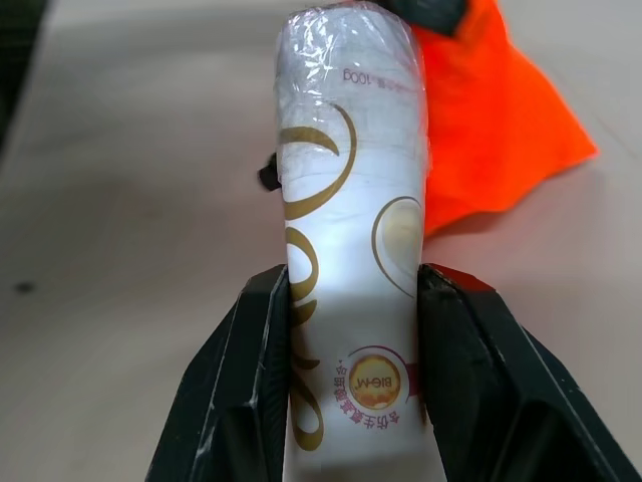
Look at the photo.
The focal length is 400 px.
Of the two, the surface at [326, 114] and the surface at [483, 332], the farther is the surface at [326, 114].
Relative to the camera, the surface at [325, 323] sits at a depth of 8 cm.
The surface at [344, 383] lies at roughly 8 cm from the camera.
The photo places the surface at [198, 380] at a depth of 6 cm.
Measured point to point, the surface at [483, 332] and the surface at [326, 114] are 5 cm apart.
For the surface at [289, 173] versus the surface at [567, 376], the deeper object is the surface at [289, 173].
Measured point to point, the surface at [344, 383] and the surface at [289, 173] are 5 cm apart.
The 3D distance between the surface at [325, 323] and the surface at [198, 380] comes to 3 cm.
